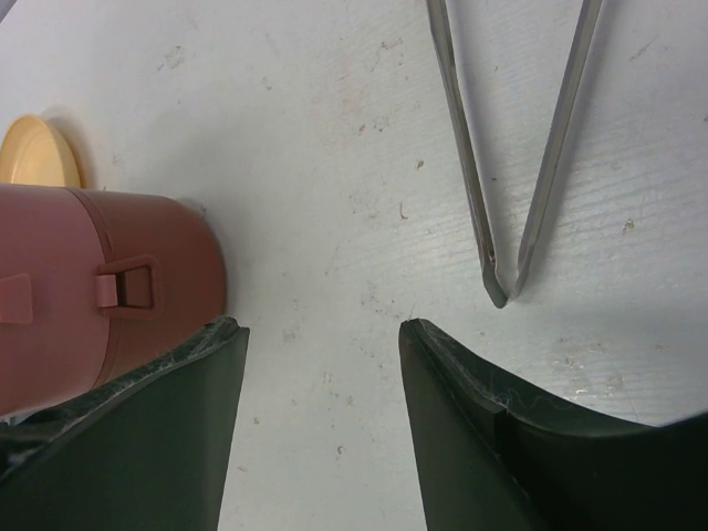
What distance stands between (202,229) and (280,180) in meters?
0.075

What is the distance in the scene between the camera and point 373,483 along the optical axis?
0.296 meters

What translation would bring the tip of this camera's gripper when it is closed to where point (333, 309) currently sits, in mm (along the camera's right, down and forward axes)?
(-3, 10, 158)

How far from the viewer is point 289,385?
33.2 centimetres

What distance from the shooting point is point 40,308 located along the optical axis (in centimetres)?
24.0

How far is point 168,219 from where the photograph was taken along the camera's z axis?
331 mm

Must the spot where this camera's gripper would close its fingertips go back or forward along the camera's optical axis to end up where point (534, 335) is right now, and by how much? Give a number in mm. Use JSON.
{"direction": "forward", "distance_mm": 88}

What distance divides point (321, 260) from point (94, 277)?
0.135 m

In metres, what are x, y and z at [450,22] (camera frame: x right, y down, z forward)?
(0.051, -0.128, 0.254)

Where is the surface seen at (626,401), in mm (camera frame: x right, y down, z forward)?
(120, 60, 216)

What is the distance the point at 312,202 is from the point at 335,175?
25mm

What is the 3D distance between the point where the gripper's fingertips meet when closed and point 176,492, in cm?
7.2

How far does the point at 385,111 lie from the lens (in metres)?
0.279

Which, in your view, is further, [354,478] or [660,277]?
[354,478]

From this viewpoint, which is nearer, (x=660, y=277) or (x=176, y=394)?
(x=176, y=394)

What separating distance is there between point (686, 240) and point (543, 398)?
159 millimetres

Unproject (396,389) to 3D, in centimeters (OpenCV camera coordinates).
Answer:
(2.5, 7.3, 28.3)

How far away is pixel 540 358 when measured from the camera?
0.775ft

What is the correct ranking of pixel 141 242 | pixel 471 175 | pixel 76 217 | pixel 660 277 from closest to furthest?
pixel 660 277, pixel 471 175, pixel 76 217, pixel 141 242

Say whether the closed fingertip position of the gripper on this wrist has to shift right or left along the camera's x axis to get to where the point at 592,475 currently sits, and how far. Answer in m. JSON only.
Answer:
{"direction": "right", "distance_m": 0.035}

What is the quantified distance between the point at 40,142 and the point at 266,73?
34.7 cm

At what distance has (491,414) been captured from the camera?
0.075 metres

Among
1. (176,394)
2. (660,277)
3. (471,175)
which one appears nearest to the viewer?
(176,394)

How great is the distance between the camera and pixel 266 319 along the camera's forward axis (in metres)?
0.341

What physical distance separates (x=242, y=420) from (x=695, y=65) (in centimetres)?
33.9

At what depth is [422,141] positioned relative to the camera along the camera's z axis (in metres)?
0.266

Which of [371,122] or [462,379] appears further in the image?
[371,122]
